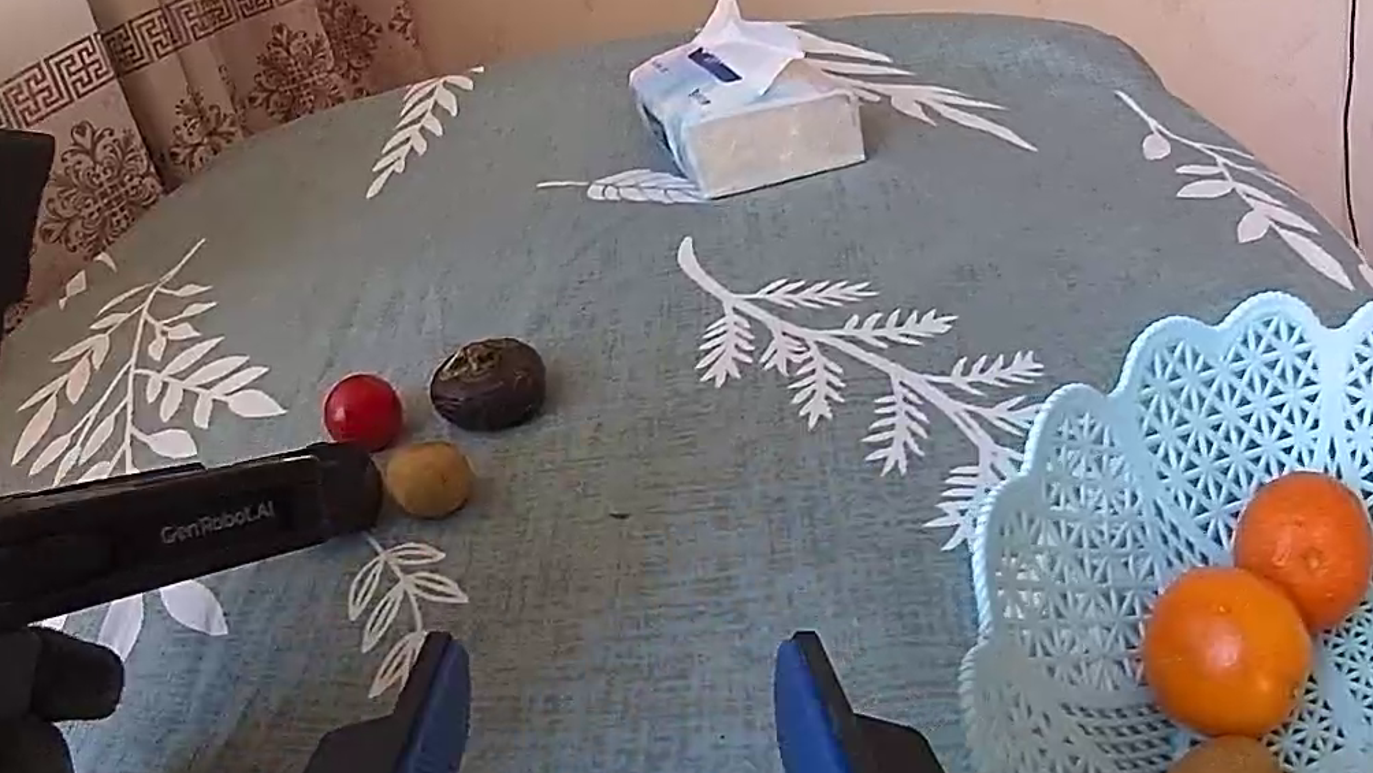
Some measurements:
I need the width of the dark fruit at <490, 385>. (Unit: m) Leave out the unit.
0.042

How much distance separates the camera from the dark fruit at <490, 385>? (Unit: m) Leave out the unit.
0.292

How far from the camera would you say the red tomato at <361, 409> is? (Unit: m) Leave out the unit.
0.298

